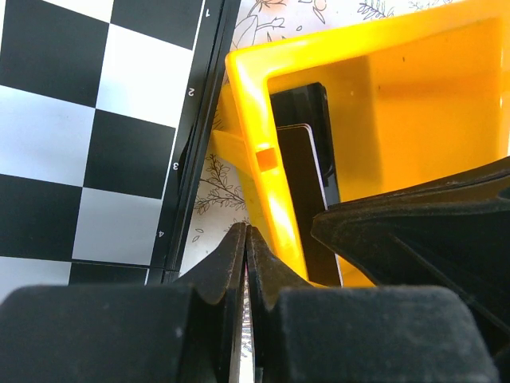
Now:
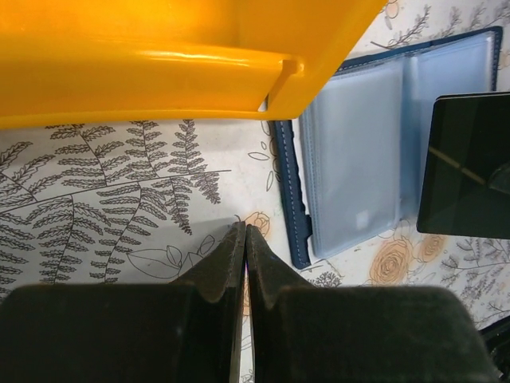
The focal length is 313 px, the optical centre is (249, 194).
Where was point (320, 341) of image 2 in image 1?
on the gripper
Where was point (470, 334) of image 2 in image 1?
on the gripper
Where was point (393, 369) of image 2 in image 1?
on the gripper
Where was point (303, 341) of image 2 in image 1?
on the gripper
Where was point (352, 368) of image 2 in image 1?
on the gripper
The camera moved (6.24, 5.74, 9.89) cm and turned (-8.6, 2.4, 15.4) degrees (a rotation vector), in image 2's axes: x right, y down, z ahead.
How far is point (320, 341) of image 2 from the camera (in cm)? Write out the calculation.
In image 1: it moves with the camera, so can't triangulate
Estimated depth ~ 3.0 cm
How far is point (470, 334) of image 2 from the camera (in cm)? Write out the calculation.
In image 1: it moves with the camera, so can't triangulate
Estimated depth ~ 3.1 cm
